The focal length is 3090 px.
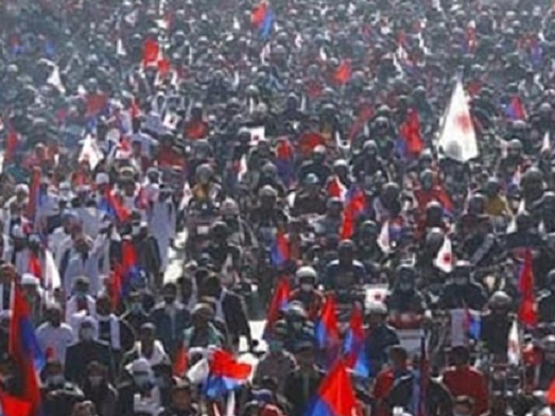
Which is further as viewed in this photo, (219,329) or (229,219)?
(229,219)

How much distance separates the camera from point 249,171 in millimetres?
32069

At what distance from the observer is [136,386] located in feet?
63.0

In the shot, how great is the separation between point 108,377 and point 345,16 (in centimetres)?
3888

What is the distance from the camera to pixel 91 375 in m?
19.6

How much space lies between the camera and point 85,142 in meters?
34.6

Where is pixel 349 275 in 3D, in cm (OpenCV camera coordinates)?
(57, 53, 2458)

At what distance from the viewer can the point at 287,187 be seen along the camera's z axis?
3218cm

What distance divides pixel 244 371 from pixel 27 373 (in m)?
1.58

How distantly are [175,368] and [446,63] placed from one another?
27.2 metres

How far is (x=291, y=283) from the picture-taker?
79.1 feet

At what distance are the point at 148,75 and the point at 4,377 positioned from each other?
2484 cm

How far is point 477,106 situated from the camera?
132 ft

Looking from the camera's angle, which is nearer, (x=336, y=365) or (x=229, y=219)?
(x=336, y=365)

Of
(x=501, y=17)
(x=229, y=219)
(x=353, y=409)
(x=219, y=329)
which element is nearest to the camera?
(x=353, y=409)

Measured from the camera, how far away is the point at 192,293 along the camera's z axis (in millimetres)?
23471

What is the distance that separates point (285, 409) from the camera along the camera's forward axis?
1953 centimetres

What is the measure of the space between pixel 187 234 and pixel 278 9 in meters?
30.2

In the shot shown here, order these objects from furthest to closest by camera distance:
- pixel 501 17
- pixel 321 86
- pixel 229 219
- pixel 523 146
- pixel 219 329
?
1. pixel 501 17
2. pixel 321 86
3. pixel 523 146
4. pixel 229 219
5. pixel 219 329

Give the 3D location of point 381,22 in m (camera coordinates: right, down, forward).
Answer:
(1.89, -3.37, 56.55)

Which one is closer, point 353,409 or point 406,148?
point 353,409

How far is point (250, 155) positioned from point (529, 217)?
6.13 m

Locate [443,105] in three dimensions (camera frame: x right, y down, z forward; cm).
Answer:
(224, -139, 4213)
